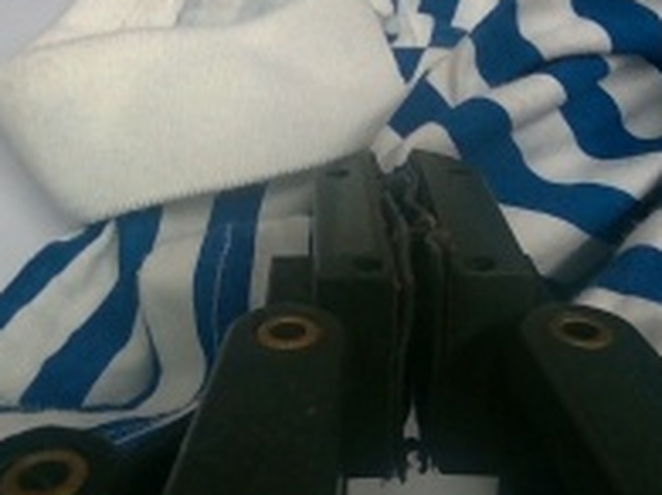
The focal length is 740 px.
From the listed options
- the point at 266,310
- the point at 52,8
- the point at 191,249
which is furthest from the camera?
the point at 52,8

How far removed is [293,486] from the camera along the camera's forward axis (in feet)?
0.178

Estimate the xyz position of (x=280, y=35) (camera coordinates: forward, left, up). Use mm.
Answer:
(141, 10, 41)

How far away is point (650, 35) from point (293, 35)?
65 mm

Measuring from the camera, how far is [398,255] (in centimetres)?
9.0

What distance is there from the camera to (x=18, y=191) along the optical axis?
0.480 ft

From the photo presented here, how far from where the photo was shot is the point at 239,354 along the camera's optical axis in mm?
69

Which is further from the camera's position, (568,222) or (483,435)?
(568,222)

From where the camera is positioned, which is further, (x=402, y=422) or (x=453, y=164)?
(x=453, y=164)

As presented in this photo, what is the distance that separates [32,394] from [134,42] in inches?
2.51

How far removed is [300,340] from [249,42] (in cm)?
8.4

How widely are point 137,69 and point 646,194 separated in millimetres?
89

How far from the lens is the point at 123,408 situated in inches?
4.36

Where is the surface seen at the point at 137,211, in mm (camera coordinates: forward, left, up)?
(128, 34, 6)

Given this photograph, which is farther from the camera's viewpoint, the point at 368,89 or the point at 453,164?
the point at 368,89

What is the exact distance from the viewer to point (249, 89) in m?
0.135

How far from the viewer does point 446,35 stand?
16.6 cm

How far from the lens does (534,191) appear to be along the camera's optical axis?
0.411 ft

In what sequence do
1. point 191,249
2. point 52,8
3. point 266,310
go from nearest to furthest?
1. point 266,310
2. point 191,249
3. point 52,8

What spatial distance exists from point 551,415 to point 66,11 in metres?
0.147

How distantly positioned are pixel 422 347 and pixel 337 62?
76 millimetres

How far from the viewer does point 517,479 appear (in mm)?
72

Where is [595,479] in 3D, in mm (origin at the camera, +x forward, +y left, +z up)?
(55, -19, -17)
